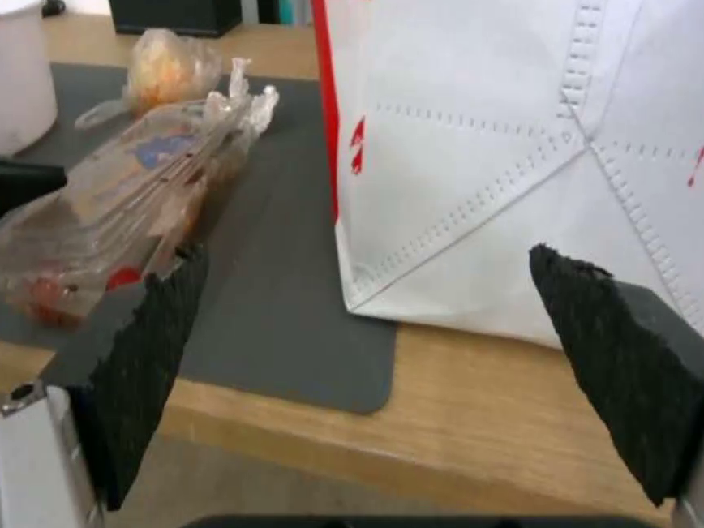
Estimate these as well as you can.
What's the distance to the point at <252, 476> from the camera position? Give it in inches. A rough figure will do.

Estimated at 37 in.

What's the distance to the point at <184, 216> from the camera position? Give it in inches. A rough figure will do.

Estimated at 11 in.

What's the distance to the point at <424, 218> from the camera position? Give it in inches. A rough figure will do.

Estimated at 8 in.

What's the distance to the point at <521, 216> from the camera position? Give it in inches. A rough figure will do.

Estimated at 7 in.

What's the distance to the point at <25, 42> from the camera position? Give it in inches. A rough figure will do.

Estimated at 14 in.

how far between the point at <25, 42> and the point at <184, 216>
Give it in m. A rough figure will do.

0.25 m

